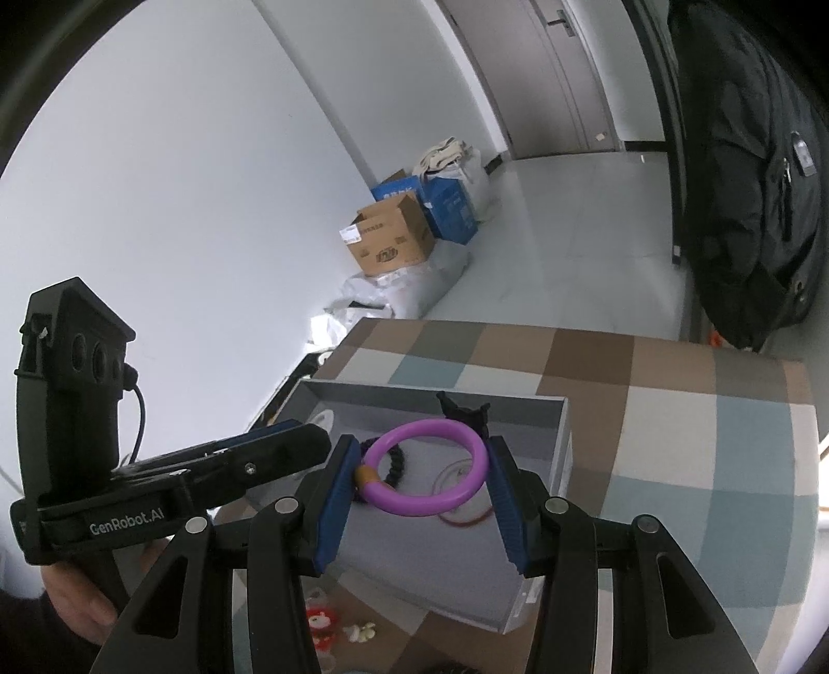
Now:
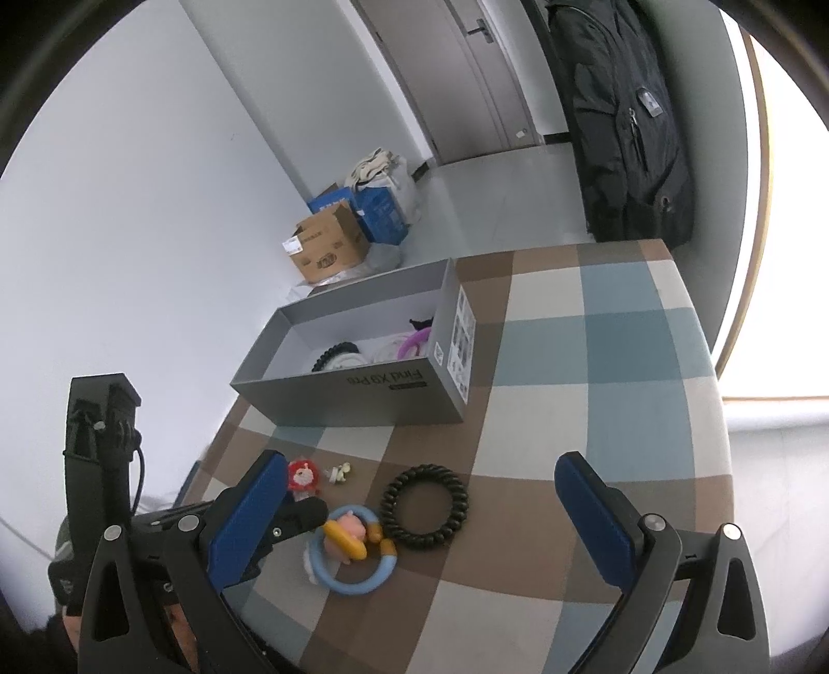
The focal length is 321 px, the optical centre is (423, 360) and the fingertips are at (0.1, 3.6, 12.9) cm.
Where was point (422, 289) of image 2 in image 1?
[521, 422]
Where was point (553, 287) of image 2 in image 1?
[681, 425]
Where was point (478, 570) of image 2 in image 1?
out of view
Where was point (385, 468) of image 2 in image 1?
[416, 648]
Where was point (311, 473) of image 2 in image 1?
[328, 620]
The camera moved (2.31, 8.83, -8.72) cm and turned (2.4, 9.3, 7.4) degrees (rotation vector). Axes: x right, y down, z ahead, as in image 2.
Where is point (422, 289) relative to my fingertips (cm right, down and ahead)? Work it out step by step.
Match in image 1: (521, 422)
Lens distortion: small
Without the rotation = (521, 422) rotated by (-2.4, -9.3, -7.4) degrees = (475, 424)
Parallax in y = 424 - 289 = 135 px
Pixels from centre = 424 - 360 = 64 px
Depth = (focal length * move down - pixels from centre * move ahead) / parallax = (321 * 8.83 - 64 * (-8.72)) / 135 = (2834.43 - (-558.08)) / 135 = 3392.51 / 135 = 25.1 cm
Right of the camera = (x - centre x) * depth / focal length = (422 - 423) * 25.1 / 321 = -0.1 cm
Down from the camera = (y - centre y) * depth / focal length = (289 - 360) * 25.1 / 321 = -5.6 cm
Offset = (right, down, depth) - fingertips = (-0.1, -5.6, 25.1) - (0.1, 3.6, 12.9) = (-0.2, -9.2, 12.2) cm
Between the fingers? no
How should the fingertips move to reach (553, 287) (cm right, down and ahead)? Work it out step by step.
Match in image 1: (681, 425)
Lens distortion: too large to triangulate
Estimated depth ~ 24.8 cm
Right of the camera ~ 10.9 cm
Down from the camera ~ -6.1 cm
Offset = (right, down, depth) - fingertips = (10.9, -6.1, 24.8) - (0.1, 3.6, 12.9) = (10.8, -9.7, 11.9) cm
Between the fingers? no
